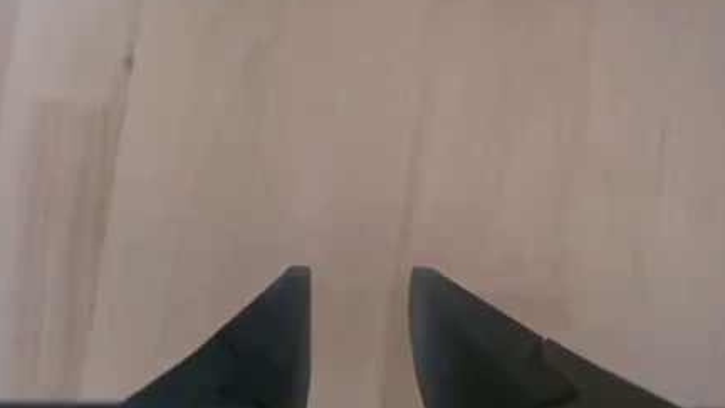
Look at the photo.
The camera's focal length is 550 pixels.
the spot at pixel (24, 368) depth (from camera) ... 0.171 m.
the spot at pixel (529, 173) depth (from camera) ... 0.164 m.
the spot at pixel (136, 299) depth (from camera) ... 0.169 m.
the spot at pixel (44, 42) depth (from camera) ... 0.179 m.
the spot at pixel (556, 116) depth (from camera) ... 0.164 m.
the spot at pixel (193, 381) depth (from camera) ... 0.060 m.
